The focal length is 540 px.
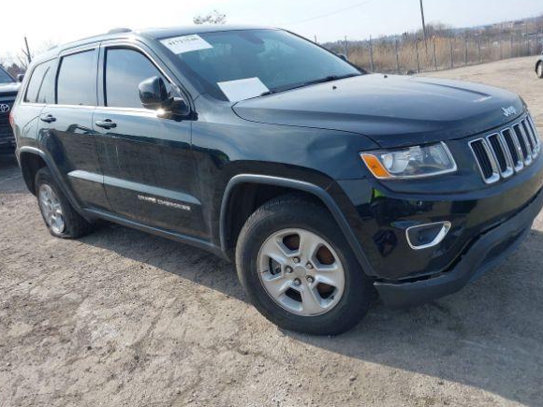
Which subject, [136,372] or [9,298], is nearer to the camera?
[136,372]

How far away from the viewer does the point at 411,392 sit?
2.63 m

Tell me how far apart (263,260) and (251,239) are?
15cm

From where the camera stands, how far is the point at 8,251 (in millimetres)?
5301

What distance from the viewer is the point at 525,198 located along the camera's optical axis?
3.00m

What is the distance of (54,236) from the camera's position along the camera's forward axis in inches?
219

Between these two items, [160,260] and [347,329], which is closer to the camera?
[347,329]

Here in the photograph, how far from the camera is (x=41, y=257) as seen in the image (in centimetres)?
499

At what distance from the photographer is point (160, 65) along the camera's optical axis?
361 centimetres

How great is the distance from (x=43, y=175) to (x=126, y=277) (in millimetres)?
1639

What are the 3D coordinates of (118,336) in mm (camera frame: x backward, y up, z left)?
(-3460, -852, 981)

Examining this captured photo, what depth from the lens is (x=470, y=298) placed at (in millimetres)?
3375

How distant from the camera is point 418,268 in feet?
8.80

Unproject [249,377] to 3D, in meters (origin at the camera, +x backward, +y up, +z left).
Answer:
(-2.89, -0.93, 0.12)

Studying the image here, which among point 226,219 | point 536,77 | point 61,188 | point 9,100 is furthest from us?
point 536,77

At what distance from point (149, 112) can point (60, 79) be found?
1586 mm

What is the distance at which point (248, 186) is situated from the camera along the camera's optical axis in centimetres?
322

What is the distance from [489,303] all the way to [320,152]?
1509 mm

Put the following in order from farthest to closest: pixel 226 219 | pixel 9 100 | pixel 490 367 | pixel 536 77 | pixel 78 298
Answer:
pixel 536 77
pixel 9 100
pixel 78 298
pixel 226 219
pixel 490 367

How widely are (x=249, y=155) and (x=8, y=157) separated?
9733mm

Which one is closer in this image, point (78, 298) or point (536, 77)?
point (78, 298)

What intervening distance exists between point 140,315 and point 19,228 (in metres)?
3.03

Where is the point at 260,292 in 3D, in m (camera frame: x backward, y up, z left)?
(-3.24, -0.53, 0.06)
